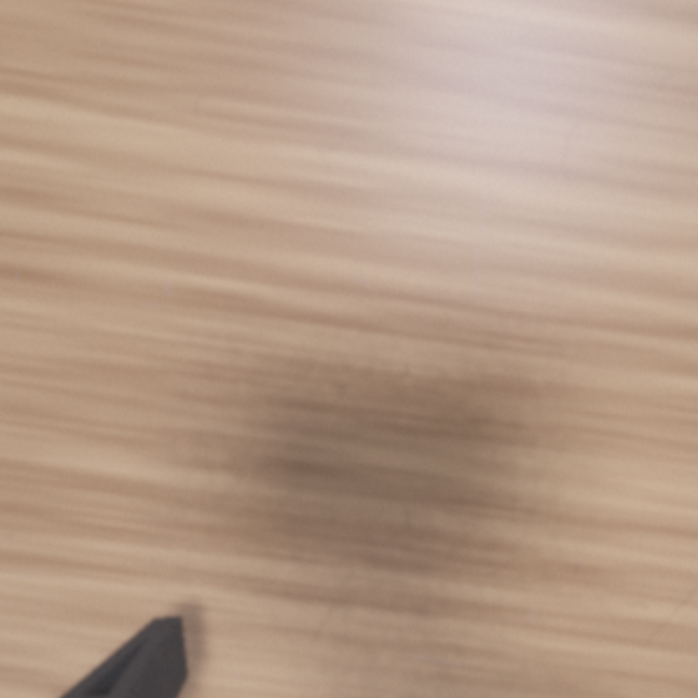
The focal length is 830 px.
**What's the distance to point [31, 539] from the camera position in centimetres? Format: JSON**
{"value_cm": 16.0}

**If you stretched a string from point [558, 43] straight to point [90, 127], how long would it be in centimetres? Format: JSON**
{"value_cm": 7.7}

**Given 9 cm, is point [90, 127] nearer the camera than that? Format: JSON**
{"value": false}

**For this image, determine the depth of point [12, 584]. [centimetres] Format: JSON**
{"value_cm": 16.2}

